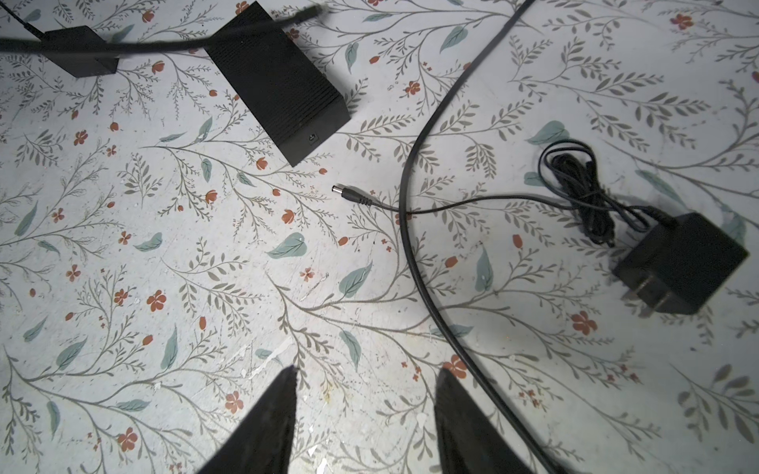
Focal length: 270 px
Input: If a hand at the photo's centre reaches for the large adapter seen at (x=676, y=263), does it go left or right?
Output: right
Input: In the camera's image, would moving the plug seen at (x=344, y=192) straight to the right head it toward the large adapter seen at (x=676, y=263)?
Output: yes
Input: If the image were displayed upside down on a monitor, which of the large adapter seen at (x=676, y=263) or the port seen at (x=315, y=137) would a viewer see further down the screen?
Output: the port
